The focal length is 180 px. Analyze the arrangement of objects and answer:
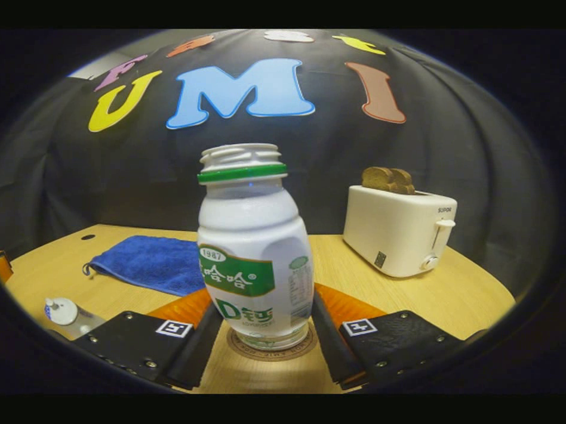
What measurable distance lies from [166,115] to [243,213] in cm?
46.4

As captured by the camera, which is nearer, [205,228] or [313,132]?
[205,228]

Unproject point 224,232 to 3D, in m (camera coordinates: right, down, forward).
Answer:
(-0.024, 0.010, 0.073)

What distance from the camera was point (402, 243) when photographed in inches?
8.58

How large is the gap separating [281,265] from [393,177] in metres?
0.311

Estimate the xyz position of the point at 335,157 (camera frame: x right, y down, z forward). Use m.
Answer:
(0.123, -0.142, 0.380)

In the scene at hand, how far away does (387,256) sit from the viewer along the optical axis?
245 millimetres

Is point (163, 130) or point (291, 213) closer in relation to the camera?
point (291, 213)

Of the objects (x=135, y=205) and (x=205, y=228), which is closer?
(x=205, y=228)

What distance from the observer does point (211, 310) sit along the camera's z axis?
0.087 m

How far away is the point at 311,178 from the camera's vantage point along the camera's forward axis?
15.76 inches

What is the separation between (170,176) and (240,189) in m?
0.424

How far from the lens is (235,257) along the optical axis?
7.1cm

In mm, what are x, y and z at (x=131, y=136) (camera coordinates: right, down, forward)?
(-423, -276, 329)

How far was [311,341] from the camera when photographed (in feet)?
0.393

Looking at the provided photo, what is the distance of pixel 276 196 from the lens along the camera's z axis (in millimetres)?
80

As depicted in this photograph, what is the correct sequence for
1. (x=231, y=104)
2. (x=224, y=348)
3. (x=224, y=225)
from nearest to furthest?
1. (x=224, y=225)
2. (x=224, y=348)
3. (x=231, y=104)

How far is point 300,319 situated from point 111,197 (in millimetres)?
695

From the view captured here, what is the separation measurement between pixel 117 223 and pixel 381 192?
2.573 feet

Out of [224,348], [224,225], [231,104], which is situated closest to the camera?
[224,225]

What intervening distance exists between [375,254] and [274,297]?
261 millimetres

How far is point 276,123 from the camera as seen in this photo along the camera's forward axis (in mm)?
349

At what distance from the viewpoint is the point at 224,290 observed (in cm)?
7.9
